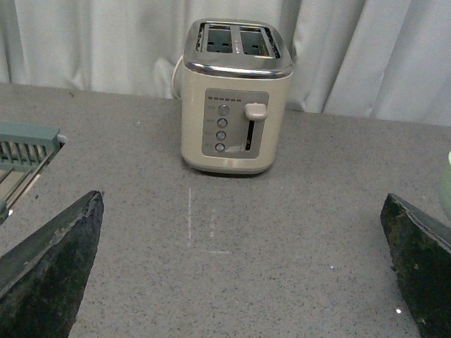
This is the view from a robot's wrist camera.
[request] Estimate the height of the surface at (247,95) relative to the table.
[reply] 15.2 centimetres
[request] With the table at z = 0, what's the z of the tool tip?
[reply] 26.7 centimetres
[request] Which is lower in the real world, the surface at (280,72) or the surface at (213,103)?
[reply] The surface at (213,103)
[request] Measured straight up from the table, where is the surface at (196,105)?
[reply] 12.8 centimetres
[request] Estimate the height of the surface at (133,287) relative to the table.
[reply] 0.0 centimetres
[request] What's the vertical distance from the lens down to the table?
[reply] 33.7 centimetres
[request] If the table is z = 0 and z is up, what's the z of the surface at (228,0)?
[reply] 21.7 centimetres
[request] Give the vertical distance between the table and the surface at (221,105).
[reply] 13.4 centimetres
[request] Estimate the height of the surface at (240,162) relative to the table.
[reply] 3.9 centimetres
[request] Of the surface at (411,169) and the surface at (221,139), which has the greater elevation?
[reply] The surface at (221,139)
